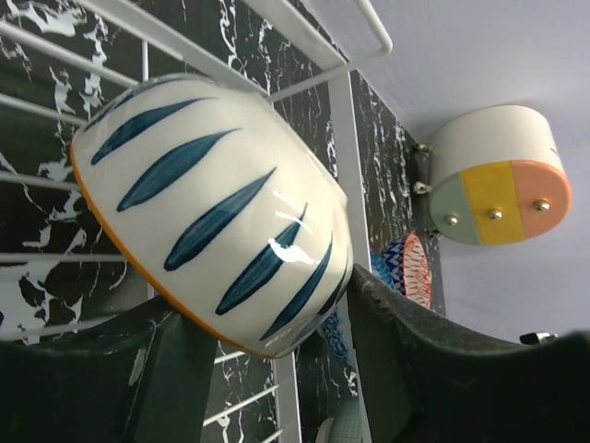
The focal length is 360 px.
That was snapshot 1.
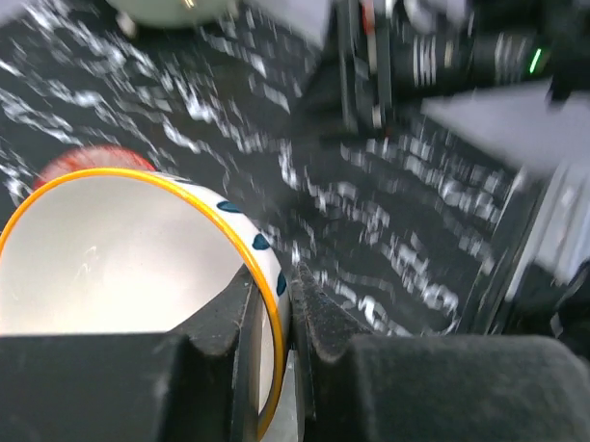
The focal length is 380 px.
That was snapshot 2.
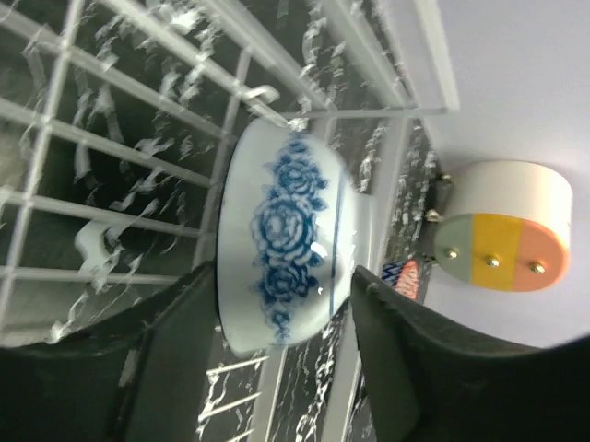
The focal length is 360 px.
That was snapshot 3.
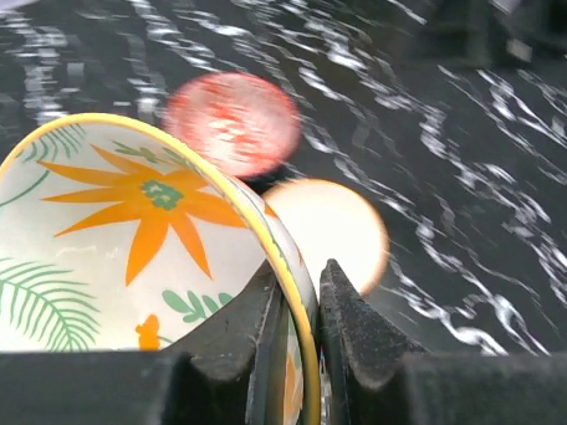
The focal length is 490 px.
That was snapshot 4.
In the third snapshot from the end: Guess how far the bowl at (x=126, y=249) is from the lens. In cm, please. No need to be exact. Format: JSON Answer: {"estimate_cm": 13}
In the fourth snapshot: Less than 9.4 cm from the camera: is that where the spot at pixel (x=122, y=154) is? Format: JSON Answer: {"estimate": false}
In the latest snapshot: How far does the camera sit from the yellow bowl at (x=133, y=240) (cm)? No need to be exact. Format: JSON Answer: {"estimate_cm": 18}
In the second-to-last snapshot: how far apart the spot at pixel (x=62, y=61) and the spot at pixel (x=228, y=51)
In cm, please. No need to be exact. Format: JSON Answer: {"estimate_cm": 11}
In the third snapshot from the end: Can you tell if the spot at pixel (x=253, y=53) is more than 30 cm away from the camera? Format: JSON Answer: {"estimate": true}
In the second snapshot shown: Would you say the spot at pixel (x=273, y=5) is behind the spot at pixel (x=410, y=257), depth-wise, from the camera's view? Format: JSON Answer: {"estimate": true}
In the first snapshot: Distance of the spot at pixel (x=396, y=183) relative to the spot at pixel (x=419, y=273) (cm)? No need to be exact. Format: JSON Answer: {"estimate_cm": 19}
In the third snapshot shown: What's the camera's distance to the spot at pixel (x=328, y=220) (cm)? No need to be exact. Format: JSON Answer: {"estimate_cm": 13}
